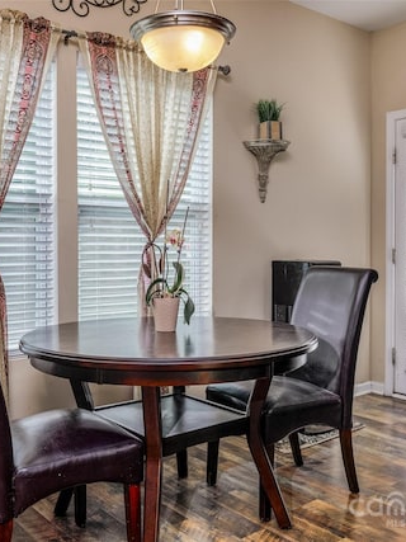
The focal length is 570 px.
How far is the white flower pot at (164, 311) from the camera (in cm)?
236.1
